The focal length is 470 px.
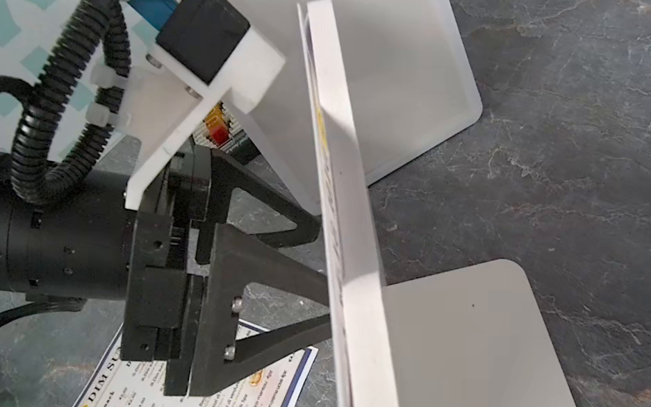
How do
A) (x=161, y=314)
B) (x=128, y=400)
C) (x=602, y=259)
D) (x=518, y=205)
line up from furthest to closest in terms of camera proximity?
1. (x=128, y=400)
2. (x=518, y=205)
3. (x=602, y=259)
4. (x=161, y=314)

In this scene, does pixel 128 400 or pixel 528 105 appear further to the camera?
pixel 128 400

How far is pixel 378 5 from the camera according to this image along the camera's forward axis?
0.319 meters

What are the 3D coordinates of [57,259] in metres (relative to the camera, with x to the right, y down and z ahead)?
(-0.109, 0.023, 0.210)

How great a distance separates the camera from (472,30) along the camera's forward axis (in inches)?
17.23

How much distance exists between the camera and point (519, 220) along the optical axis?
318mm

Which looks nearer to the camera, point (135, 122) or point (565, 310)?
point (135, 122)

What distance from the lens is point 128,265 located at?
7.66 inches

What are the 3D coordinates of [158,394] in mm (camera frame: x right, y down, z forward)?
(-132, 146, 388)

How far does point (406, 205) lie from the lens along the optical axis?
1.220ft

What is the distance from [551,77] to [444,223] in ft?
0.478

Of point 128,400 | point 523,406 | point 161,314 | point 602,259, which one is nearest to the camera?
point 161,314

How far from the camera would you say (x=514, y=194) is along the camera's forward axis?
33.1 cm

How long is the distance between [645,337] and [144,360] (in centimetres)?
26.2

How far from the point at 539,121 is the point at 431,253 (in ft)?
0.428

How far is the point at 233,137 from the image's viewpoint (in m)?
0.496

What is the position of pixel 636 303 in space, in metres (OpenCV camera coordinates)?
(0.187, 0.056, 0.253)

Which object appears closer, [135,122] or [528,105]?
[135,122]

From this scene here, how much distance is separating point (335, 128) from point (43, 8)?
23.84 inches

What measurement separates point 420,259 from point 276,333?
15.9cm

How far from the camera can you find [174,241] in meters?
0.211

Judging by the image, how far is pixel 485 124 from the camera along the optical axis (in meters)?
0.376

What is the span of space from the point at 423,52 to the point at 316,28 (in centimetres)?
21.4
